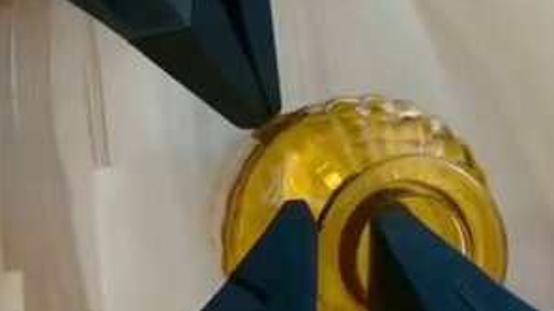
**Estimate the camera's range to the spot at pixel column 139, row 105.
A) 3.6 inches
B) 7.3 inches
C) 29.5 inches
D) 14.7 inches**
D)

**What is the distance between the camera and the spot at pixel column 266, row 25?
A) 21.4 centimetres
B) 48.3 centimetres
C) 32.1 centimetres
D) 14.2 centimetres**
D)

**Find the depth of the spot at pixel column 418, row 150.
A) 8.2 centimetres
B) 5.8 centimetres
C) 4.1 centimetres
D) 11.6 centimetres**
D)

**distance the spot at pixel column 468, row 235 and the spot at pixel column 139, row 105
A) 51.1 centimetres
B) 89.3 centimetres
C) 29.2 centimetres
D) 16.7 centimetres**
C)

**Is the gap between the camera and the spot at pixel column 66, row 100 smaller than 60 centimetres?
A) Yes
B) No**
A)

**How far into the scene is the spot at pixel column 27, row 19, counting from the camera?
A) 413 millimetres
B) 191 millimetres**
A)

